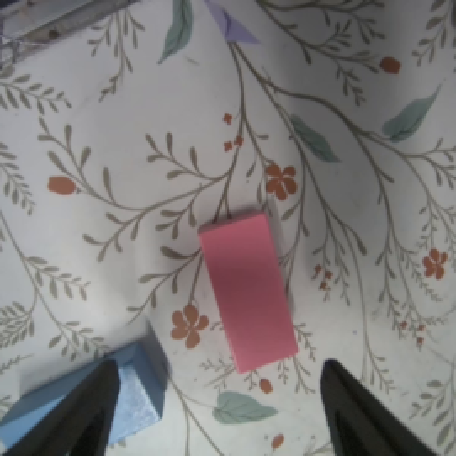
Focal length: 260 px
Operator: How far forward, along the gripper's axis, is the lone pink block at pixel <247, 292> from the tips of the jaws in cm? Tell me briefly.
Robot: The lone pink block at pixel <247, 292> is 2.0cm ahead.
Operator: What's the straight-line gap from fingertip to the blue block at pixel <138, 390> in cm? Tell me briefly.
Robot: That's about 3.7cm.
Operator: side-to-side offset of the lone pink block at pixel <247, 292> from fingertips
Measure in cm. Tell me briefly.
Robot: Best guess: 1.2cm to the right.
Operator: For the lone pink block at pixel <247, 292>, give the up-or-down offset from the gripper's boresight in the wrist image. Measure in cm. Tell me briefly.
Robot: Moving 1.8cm up aligns it.
